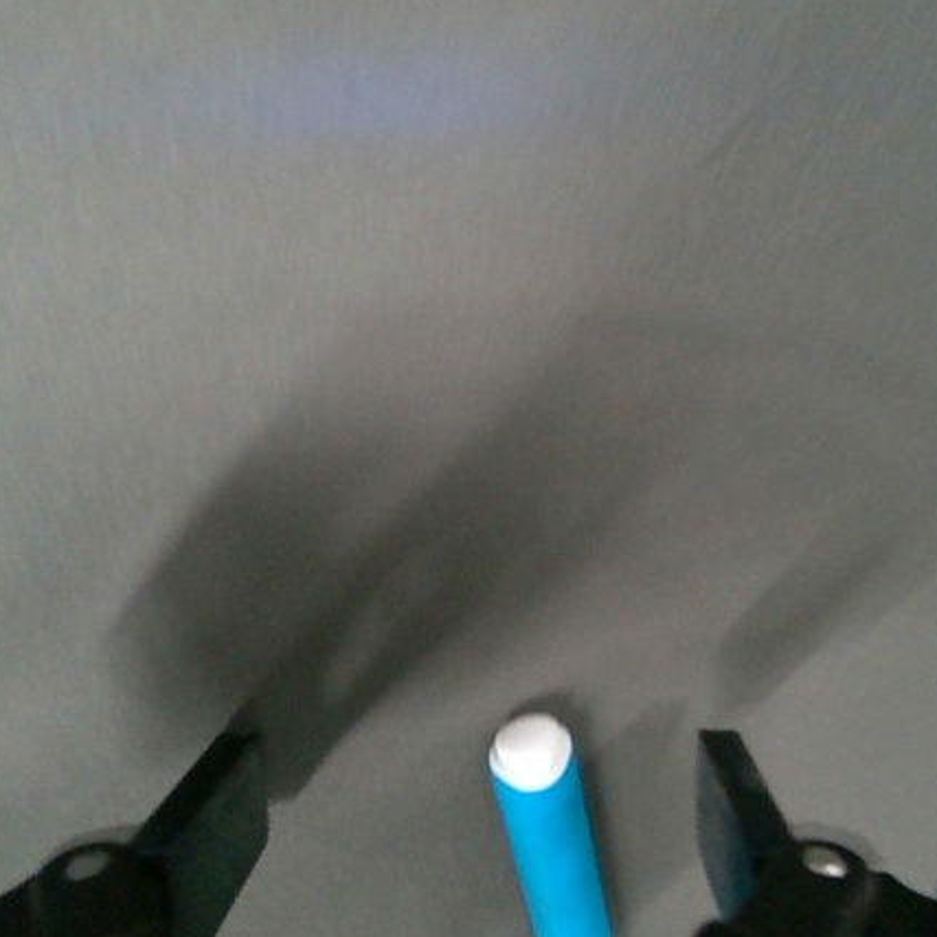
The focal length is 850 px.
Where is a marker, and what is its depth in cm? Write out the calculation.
Location: (547, 852)
Edge pixels: (515, 865), (595, 849)
Size in the image = sqrt((595 - 515)^2 + (865 - 849)^2) = 82 px
Physical size: about 1.6 cm
Depth = focal length * physical size / size in the image = 850 * 1.6 / 82 = 16.6 cm
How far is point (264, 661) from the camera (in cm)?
14.5
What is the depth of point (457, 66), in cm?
11.6
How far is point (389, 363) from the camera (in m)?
0.130
